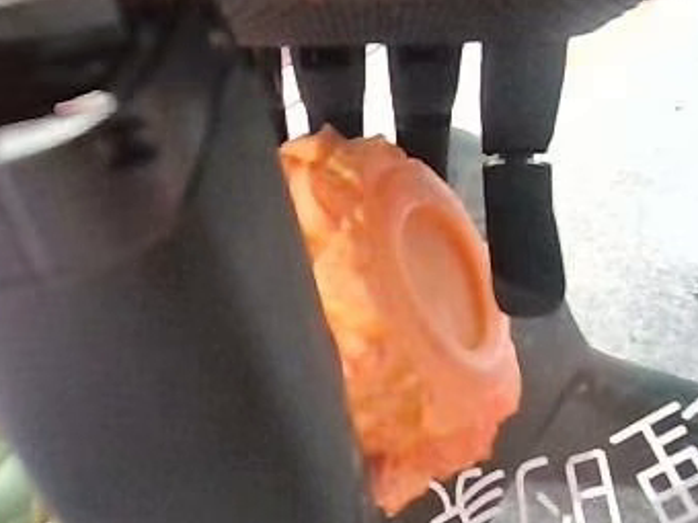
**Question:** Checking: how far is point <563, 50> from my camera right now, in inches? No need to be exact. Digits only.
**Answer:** 5

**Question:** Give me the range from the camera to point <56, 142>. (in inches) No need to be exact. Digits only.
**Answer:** 2

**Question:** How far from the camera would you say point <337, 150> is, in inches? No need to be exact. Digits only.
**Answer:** 5

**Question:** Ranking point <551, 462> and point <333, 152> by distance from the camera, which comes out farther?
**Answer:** point <551, 462>

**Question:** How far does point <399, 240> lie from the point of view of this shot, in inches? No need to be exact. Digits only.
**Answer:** 5

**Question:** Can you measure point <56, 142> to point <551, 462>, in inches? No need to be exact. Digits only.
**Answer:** 6

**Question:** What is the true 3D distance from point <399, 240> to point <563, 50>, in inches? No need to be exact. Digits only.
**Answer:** 2

